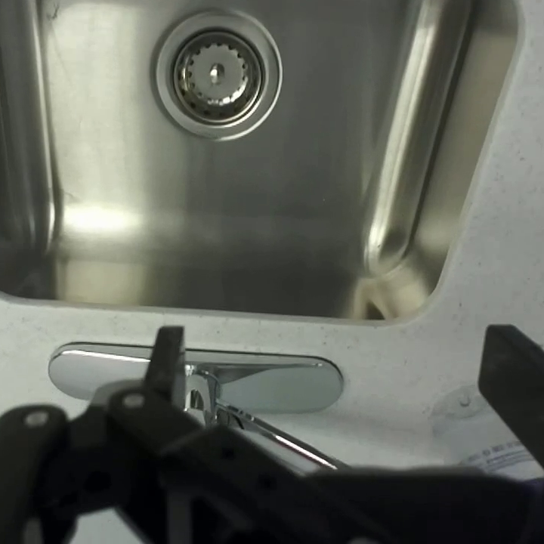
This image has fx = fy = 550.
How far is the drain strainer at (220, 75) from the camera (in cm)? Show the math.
Real span ≈ 11.7 cm
Endpoints: (155, 75), (279, 75)
Span in pixels = 279 - 155 = 124 px
Depth = focal length × real span / span in pixels = 550 × 11.7 / 124 = 51.9 cm
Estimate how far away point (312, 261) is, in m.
0.596
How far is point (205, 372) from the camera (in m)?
0.475
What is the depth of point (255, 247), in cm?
59.5
